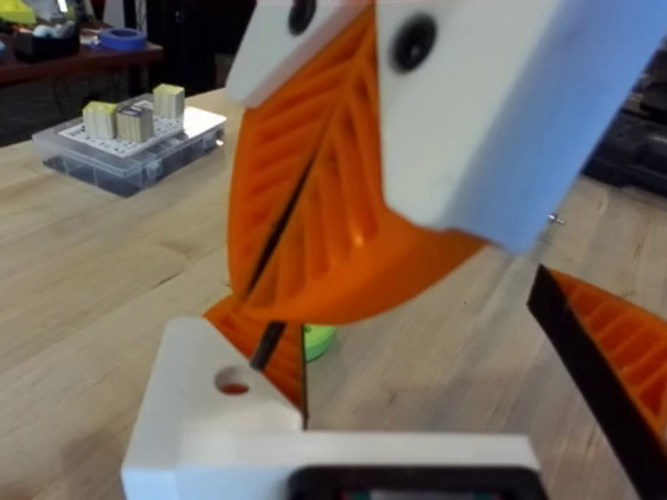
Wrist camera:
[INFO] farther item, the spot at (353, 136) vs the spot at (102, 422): spot at (102, 422)
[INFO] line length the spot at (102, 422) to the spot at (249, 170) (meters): 0.226
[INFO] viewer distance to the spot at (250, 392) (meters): 0.120
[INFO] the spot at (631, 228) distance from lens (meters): 0.642
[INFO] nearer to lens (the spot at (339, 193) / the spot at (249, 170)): spot at (339, 193)
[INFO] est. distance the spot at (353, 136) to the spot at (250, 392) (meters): 0.069
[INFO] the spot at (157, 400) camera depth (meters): 0.115
